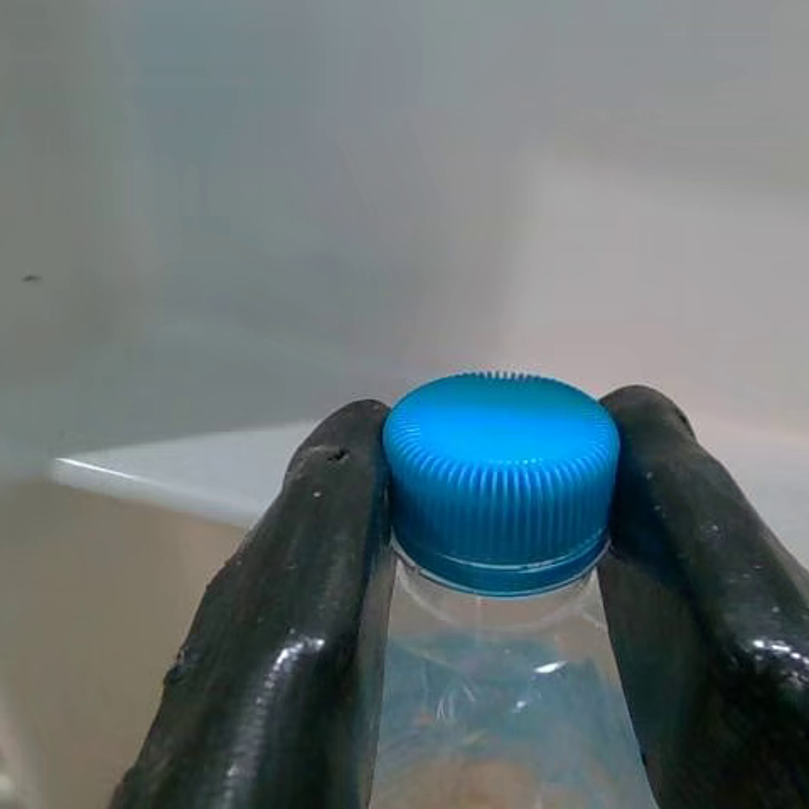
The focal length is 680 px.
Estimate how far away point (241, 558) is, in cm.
6.6
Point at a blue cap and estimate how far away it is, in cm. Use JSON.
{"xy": [501, 459], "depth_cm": 7.6}
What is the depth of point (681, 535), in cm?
6.6
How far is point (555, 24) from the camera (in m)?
0.144
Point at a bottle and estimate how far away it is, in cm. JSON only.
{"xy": [486, 530], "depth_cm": 7.5}
